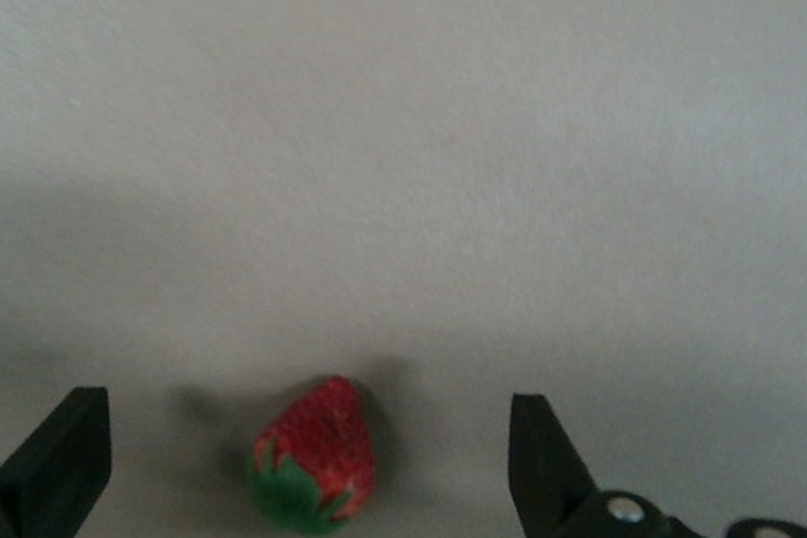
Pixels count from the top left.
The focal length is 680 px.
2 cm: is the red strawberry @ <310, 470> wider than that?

Yep

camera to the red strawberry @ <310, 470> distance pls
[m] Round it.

0.16

